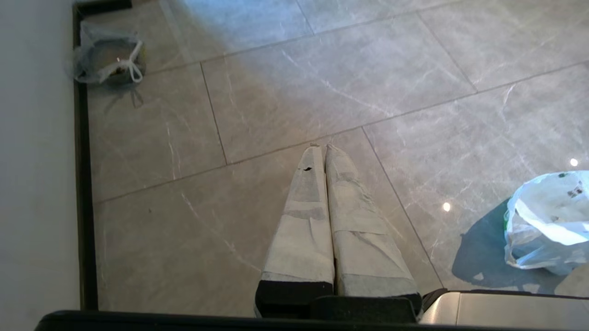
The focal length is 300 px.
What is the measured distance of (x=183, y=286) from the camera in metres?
0.698

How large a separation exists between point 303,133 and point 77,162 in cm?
61.8

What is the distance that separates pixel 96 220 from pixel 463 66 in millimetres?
1212

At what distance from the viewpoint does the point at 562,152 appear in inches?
34.11

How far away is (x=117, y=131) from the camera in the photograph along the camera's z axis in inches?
34.76

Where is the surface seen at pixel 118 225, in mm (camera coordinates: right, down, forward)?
(-448, 140, 760)

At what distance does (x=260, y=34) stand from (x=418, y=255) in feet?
2.912

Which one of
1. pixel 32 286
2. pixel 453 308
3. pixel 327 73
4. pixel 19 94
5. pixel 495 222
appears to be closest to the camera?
pixel 453 308

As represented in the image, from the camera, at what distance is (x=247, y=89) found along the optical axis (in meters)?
0.958

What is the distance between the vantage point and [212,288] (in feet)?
2.288

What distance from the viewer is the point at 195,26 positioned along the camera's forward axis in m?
1.082

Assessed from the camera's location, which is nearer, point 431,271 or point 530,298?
point 530,298

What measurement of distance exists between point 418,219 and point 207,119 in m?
0.663

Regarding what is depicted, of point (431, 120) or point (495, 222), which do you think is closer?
point (495, 222)

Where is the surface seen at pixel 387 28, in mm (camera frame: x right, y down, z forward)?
(343, -523, 1088)

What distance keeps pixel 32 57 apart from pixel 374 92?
93.0cm

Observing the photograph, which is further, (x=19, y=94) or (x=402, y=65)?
(x=402, y=65)

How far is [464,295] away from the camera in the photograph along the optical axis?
1.491 feet

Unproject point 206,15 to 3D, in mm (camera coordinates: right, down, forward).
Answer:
(-327, -582, 1110)

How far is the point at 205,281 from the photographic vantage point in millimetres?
704

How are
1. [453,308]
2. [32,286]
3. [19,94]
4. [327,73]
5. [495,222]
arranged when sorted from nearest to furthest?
1. [453,308]
2. [32,286]
3. [19,94]
4. [495,222]
5. [327,73]

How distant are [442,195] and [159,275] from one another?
0.749m

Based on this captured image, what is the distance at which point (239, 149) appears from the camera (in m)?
0.860
